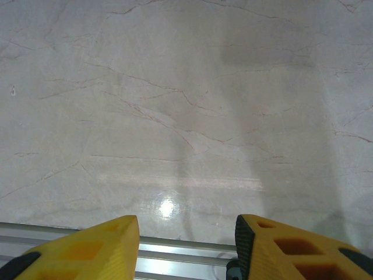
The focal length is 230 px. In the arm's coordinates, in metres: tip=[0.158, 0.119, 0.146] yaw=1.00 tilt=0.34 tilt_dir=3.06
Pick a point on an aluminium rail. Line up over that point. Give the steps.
Aluminium rail: pixel (186, 245)
Spot straight below the gripper: (209, 154)
Gap right in the picture ≈ -0.024 m
Gap up in the picture ≈ -0.105 m
Picture right, in the arm's axes = (cos(yaw), sin(yaw)) = (cos(1.00), sin(1.00)) = (0.540, 0.841)
Picture up, in the arm's axes = (-sin(yaw), cos(yaw)) = (-0.841, 0.540)
Move = gap right × picture right + gap up × picture up = -0.024 × (0.540, 0.841) + (-0.105) × (-0.841, 0.540) = (0.075, -0.077) m
Target = tip + move = (0.158, 0.119) + (0.075, -0.077) = (0.233, 0.042) m
Distance to move = √(0.075² + (-0.077)²) = 0.107 m
Already lined up (within 0.02 m)? 0.107 ≥ 0.02, so no
